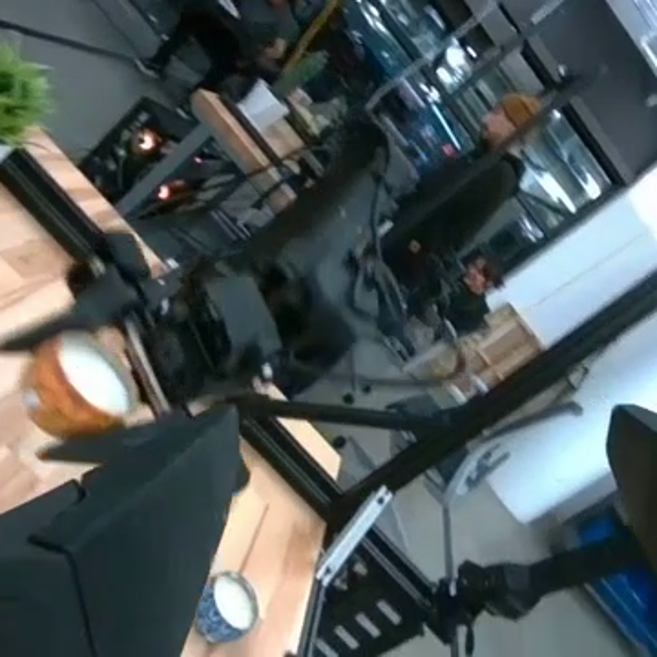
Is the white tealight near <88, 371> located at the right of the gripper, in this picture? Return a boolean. false
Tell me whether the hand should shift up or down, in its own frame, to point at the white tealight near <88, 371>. For pointing at the white tealight near <88, 371>, the required vertical shift in the gripper frame is down.
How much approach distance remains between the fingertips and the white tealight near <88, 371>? The forward distance from the fingertips along the approach axis to the white tealight near <88, 371> is 21.8 centimetres.
